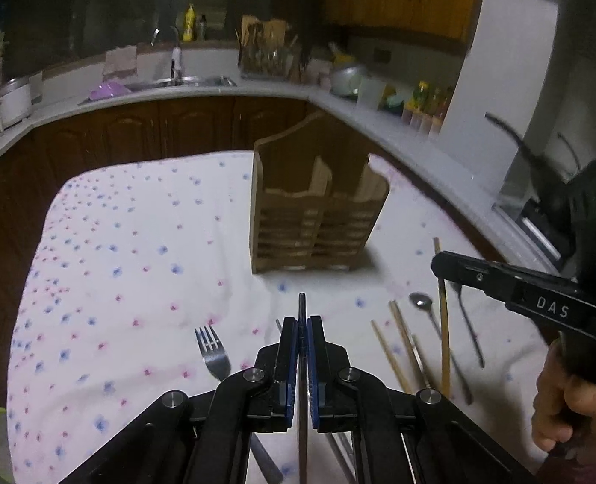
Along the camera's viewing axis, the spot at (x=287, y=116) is 123.0 cm out.
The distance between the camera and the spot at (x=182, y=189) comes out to 42.9 cm.
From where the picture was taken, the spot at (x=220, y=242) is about 35.1 cm away.
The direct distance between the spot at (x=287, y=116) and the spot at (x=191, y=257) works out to 112.4 cm.
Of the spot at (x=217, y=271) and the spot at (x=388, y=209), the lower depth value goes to the spot at (x=217, y=271).
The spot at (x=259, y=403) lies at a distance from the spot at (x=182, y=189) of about 43.2 cm.
